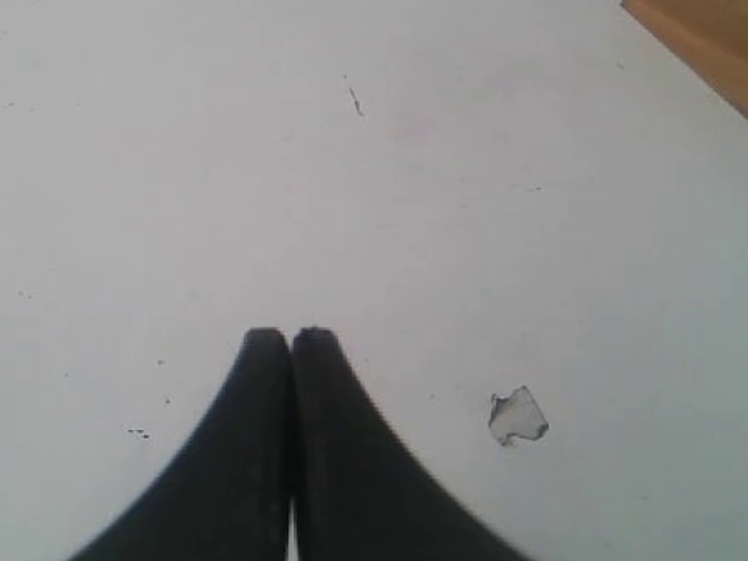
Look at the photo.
Operator: For a 3.2cm opening, is the small pale scrap at <518, 415> narrow enough? Return a boolean.
Robot: True
Operator: Could you estimate how far the small pale scrap at <518, 415> is from the camera? Tell me briefly.
Robot: The estimated depth of the small pale scrap at <518, 415> from the camera is 29.4cm.
